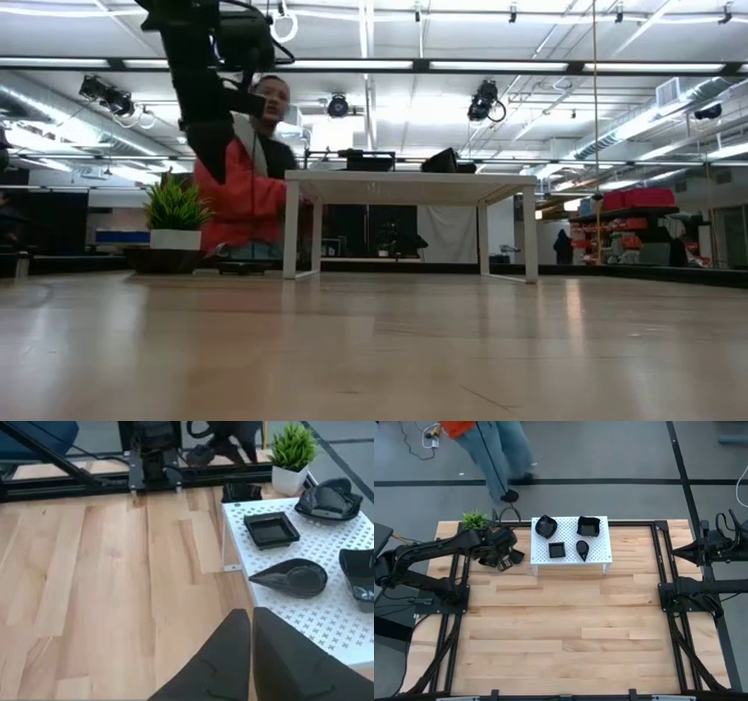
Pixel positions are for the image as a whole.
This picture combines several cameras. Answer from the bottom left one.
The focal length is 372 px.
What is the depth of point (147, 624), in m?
0.587
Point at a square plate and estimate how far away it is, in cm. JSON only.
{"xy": [270, 529], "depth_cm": 53.6}
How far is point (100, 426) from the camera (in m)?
2.874
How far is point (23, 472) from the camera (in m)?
0.939
